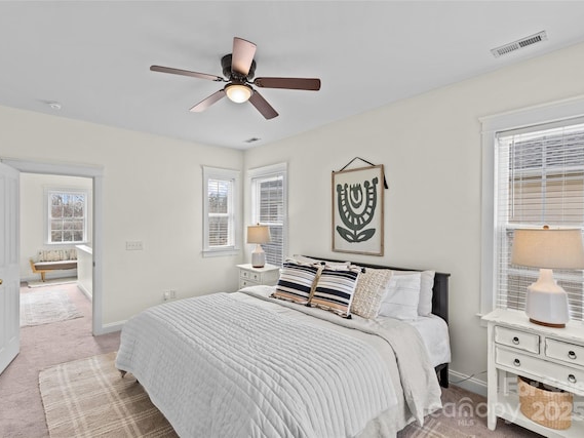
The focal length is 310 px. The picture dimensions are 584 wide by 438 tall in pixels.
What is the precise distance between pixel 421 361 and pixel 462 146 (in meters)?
1.85

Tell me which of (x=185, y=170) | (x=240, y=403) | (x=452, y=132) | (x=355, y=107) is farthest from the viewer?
(x=185, y=170)

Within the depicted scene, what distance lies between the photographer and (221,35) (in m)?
2.07

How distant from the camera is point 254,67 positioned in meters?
2.33

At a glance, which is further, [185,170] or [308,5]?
[185,170]

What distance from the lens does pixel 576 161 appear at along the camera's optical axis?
2.31 metres

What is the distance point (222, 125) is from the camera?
3.98m

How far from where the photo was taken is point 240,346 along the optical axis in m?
2.01

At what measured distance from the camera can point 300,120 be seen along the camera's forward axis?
3.85 m

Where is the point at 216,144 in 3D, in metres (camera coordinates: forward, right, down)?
(4.92, -1.21, -1.19)

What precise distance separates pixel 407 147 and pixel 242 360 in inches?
100

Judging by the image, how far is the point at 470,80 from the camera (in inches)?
109

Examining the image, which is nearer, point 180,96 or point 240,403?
point 240,403

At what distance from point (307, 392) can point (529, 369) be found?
5.20 ft

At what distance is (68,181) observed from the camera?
7.73 meters

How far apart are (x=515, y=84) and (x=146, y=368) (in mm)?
3641

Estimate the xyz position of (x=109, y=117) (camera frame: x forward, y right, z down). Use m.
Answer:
(3.64, -2.19, -1.21)

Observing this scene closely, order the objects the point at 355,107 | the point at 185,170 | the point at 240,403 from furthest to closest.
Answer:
the point at 185,170
the point at 355,107
the point at 240,403

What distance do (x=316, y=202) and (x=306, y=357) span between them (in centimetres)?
254

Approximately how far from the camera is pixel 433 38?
2153 mm

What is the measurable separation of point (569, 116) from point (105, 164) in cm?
471

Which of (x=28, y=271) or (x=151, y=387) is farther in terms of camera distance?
(x=28, y=271)

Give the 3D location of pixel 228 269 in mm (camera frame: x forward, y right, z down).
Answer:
(5215, -1078, 849)
